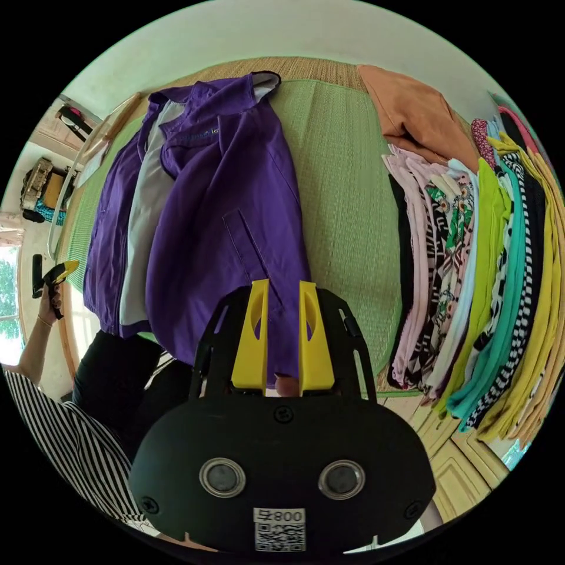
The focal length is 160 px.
the spot at pixel (356, 160) camera range - 22.7 cm.
the spot at pixel (189, 251) ↔ the spot at pixel (244, 340) distance - 23.7 cm.
nearest to cam (the spot at pixel (210, 259)|the spot at pixel (244, 340)) - The spot at pixel (244, 340).
camera depth of the spot at pixel (303, 198) - 23.6 cm.
farther of the spot at pixel (284, 415) and the spot at pixel (189, 251) - The spot at pixel (189, 251).
lens-to-spot at pixel (289, 149) distance - 23.0 cm.
